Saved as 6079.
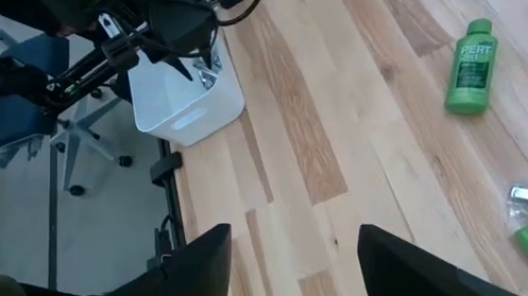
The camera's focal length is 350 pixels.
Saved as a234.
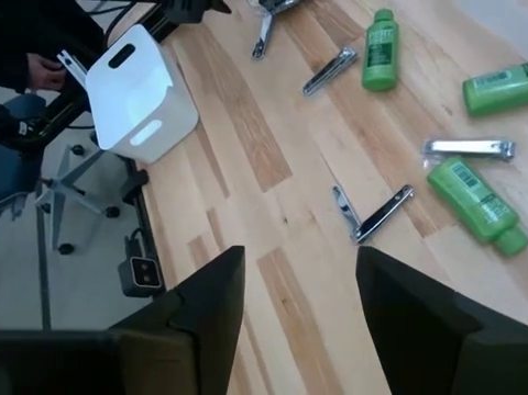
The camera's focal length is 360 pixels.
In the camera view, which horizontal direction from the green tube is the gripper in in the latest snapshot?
left

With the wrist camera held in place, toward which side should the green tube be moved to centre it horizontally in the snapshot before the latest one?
left

